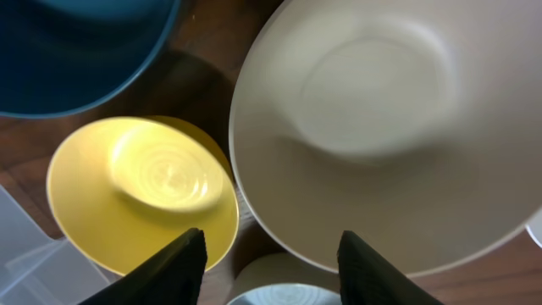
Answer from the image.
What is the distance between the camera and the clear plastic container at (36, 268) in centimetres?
24.9cm

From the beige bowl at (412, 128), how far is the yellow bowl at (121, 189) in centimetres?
22.5cm

